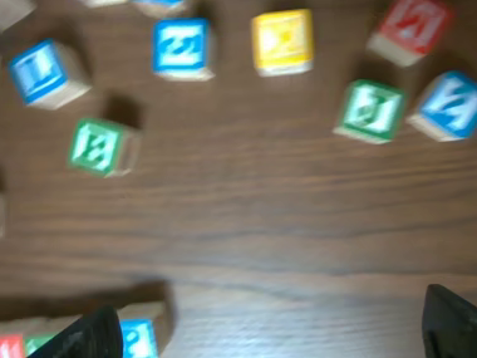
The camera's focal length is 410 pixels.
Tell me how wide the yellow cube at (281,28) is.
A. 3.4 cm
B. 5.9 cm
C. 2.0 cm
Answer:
A.
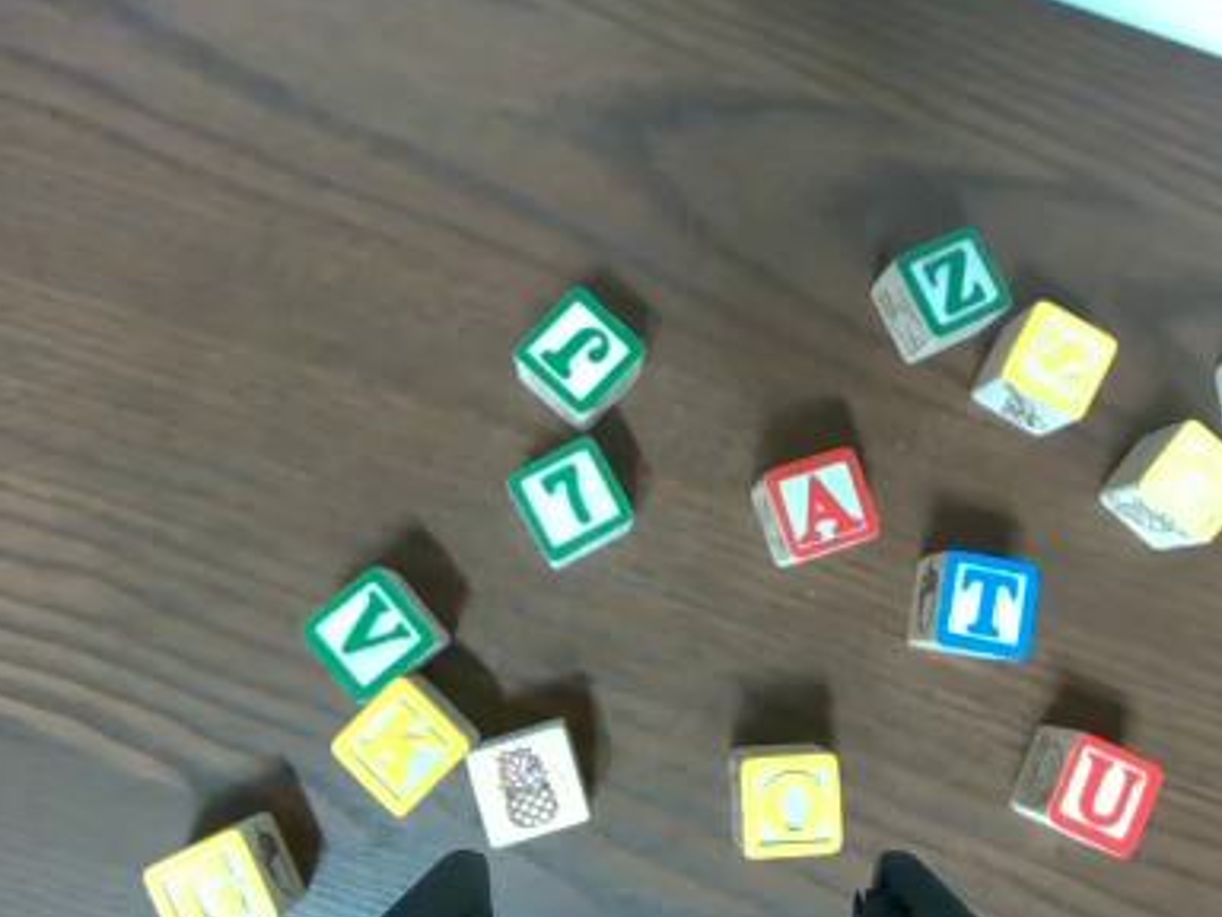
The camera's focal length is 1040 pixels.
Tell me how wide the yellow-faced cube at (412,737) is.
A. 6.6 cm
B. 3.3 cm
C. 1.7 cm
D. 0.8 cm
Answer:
B.
